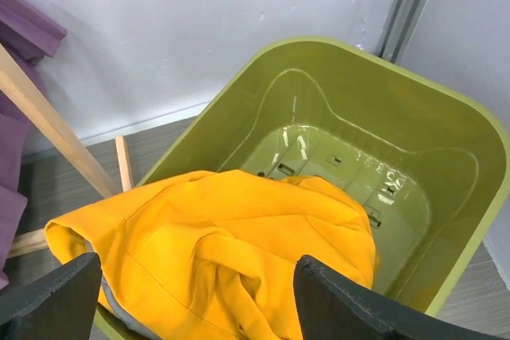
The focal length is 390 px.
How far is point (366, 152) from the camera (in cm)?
52.0
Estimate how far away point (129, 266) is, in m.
0.353
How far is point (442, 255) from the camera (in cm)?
37.5
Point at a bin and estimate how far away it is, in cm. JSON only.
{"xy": [323, 112], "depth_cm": 51.5}
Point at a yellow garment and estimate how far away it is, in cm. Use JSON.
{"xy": [200, 238], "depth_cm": 36.0}
